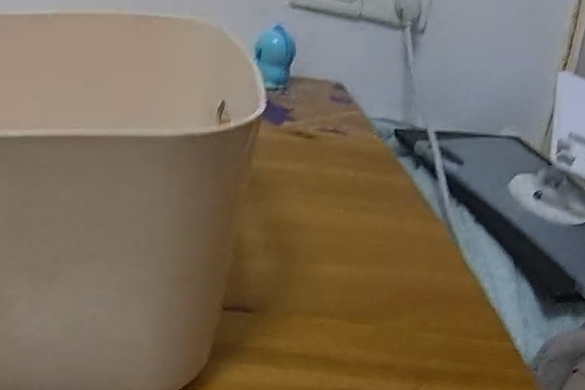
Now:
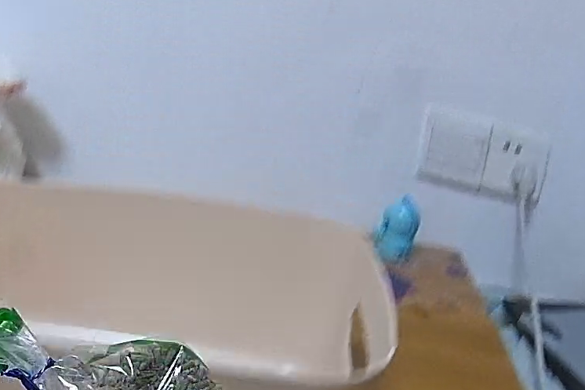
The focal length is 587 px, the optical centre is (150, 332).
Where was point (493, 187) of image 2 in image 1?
[375, 15]
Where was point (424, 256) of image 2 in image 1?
[303, 86]
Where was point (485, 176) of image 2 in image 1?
[365, 4]
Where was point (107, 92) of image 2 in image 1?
out of view
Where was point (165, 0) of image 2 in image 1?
out of view
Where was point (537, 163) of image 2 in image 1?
out of view
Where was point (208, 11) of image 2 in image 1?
out of view
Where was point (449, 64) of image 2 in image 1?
out of view
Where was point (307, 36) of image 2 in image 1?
out of view
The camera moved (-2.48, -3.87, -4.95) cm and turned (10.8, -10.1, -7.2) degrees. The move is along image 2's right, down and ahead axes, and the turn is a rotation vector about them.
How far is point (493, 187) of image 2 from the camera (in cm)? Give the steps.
Same point in image 1: (375, 15)
Lens distortion: too large to triangulate
Depth ≈ 62.4 cm
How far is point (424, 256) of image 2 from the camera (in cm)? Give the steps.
Same point in image 1: (303, 86)
Lens distortion: too large to triangulate
Depth ≈ 64.9 cm
